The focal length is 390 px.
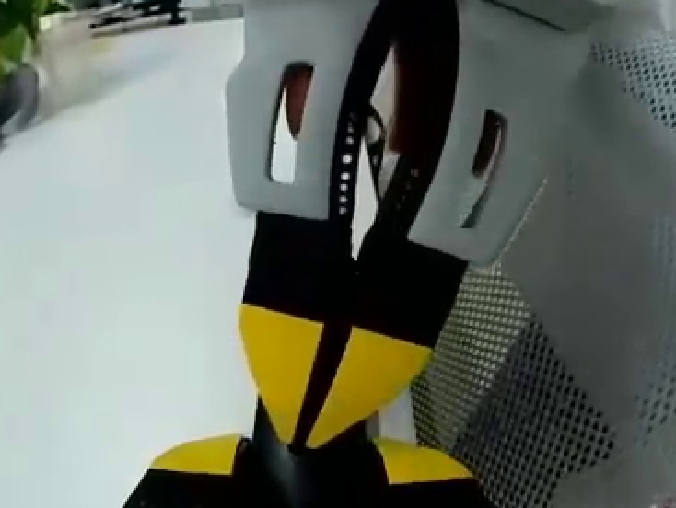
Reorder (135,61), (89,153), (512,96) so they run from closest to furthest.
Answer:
(512,96) → (89,153) → (135,61)

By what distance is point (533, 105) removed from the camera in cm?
7.3

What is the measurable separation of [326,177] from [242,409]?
97 mm

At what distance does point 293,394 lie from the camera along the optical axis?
3.94 inches

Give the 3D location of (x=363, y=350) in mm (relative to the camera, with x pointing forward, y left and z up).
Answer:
(94, -6, -24)

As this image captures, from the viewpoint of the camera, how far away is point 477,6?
0.216ft

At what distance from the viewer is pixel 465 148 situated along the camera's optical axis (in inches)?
3.12

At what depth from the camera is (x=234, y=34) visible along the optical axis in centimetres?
85.3

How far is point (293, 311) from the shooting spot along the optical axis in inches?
3.63

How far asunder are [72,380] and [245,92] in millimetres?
143

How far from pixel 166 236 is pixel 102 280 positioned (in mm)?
47

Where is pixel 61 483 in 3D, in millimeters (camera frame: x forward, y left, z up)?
(99, 101, -87)

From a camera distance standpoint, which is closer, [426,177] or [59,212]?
[426,177]

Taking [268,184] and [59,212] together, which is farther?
[59,212]

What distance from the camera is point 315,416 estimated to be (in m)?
0.107

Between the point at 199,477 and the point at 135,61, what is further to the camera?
the point at 135,61

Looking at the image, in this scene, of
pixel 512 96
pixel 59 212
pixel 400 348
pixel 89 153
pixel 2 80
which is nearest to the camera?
pixel 512 96

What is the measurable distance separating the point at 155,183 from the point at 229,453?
0.741ft

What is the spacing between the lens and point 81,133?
1.134ft

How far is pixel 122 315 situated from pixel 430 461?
0.151m

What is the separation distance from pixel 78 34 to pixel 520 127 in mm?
594

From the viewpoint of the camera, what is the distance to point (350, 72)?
7.5cm

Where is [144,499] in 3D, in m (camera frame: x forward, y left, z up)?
(0.061, 0.039, -0.051)
